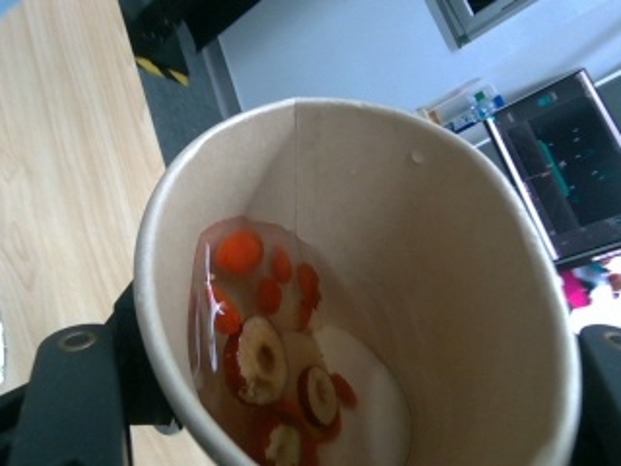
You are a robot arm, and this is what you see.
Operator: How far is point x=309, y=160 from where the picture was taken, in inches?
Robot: 4.4
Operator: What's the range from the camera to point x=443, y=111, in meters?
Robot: 1.429
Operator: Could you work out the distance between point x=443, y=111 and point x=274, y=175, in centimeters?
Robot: 144.5
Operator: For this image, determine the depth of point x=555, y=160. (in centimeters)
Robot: 160.0
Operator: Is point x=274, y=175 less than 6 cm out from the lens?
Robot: no
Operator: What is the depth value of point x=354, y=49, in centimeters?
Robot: 147.6
